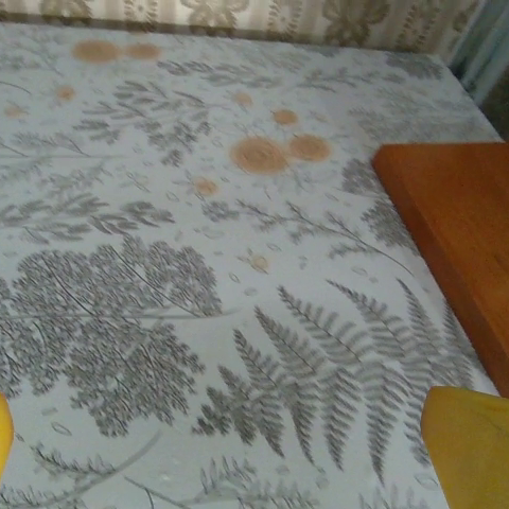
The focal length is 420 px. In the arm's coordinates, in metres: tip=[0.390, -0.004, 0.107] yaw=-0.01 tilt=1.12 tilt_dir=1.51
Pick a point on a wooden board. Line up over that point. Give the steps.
Wooden board: pixel (474, 244)
Going straight down, the gripper lands at: (193, 487)
Error right in the image ≈ 0.164 m
Error up in the image ≈ 0.125 m
Image right, in the arm's axes = (cos(yaw), sin(yaw)) = (cos(-0.01), sin(-0.01)) = (1.000, -0.010)
Image up, in the arm's axes = (-sin(yaw), cos(yaw)) = (0.010, 1.000)
Move = error right * image right + error up * image up = 0.164 * (1.000, -0.010) + 0.125 * (0.010, 1.000) = (0.165, 0.123) m
New position = tip + move = (0.390, -0.004) + (0.165, 0.123) = (0.555, 0.119) m
Length of the move = sqrt(0.165^2 + 0.123^2) = 0.206 m
Lined up before the move (within 0.02 m)? 0.206 >= 0.02, so no
